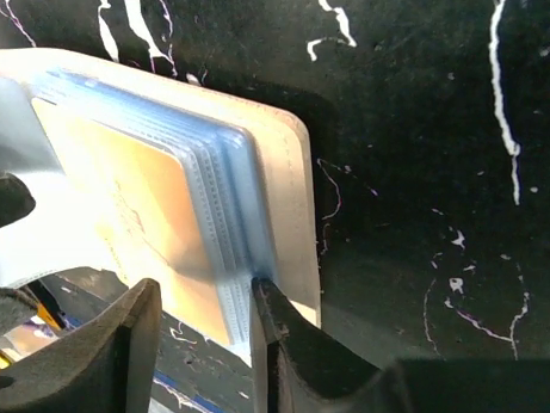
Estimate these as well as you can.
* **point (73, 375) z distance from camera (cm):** 7
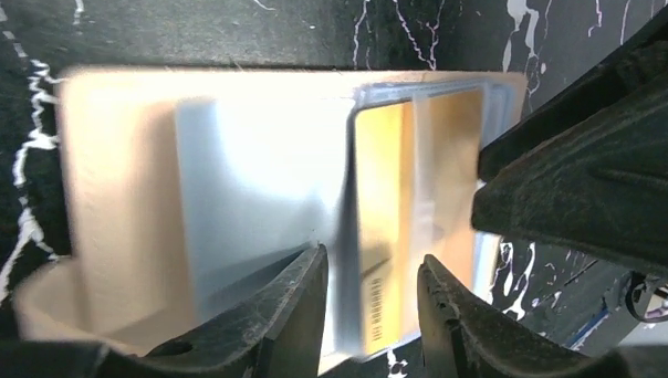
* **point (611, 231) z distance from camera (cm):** 12
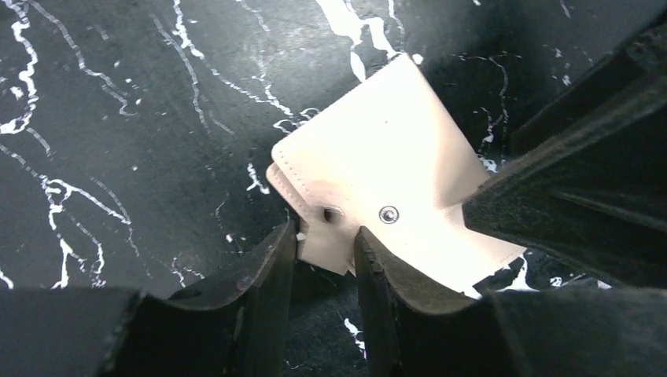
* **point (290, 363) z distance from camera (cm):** 18
